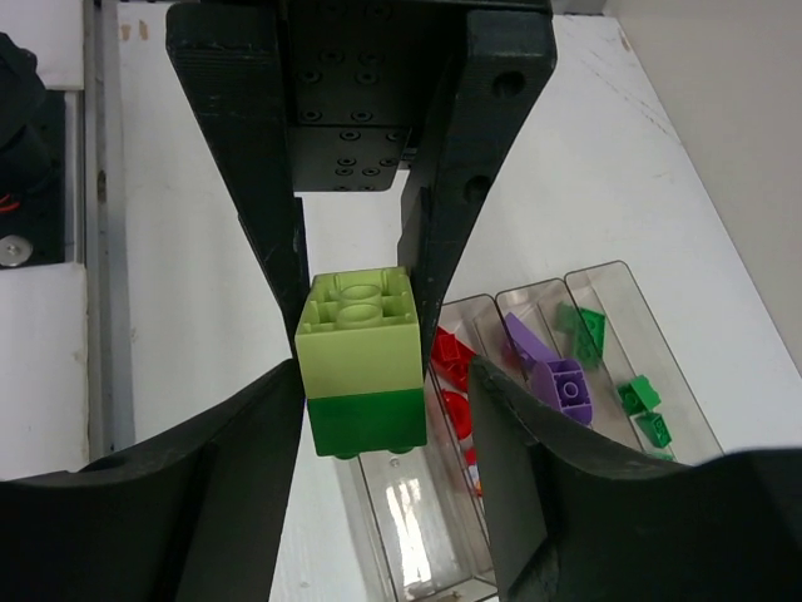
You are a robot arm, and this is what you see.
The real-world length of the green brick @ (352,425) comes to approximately 3 cm.
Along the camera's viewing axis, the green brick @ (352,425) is 14 cm out.
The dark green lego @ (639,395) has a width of 3 cm.
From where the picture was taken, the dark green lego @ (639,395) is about 48 cm away.
